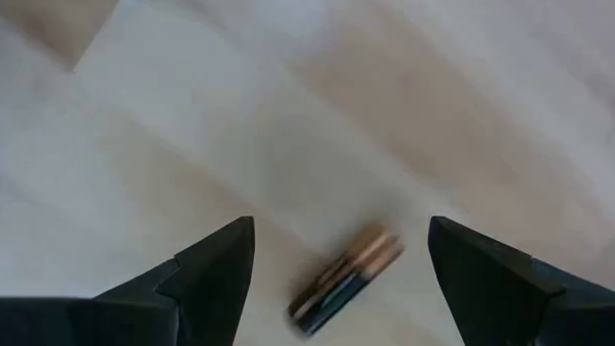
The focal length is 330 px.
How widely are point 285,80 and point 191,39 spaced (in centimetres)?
3.2

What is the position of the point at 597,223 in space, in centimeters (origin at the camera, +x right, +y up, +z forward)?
(11.2, -1.9, 12.5)

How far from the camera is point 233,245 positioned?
8.3 centimetres

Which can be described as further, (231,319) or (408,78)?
(408,78)

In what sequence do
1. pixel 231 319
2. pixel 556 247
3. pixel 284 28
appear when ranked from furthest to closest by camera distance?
pixel 556 247
pixel 284 28
pixel 231 319

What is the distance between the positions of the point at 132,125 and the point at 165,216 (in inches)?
1.30

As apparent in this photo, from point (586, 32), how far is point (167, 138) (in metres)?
0.144

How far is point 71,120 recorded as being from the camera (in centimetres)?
10.7

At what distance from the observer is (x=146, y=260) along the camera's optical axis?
0.120 meters

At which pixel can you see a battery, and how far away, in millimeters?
(344, 276), 120 millimeters

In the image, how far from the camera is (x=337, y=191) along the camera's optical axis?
0.386 feet

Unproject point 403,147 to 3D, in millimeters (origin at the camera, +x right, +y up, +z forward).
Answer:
(33, 9, 115)

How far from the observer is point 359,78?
0.358ft

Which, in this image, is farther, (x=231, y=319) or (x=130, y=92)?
(x=130, y=92)

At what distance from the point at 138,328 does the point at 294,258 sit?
79 mm

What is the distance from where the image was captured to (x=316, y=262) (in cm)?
12.3

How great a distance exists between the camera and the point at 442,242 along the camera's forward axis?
96 mm

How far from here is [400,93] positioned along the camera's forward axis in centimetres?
11.1
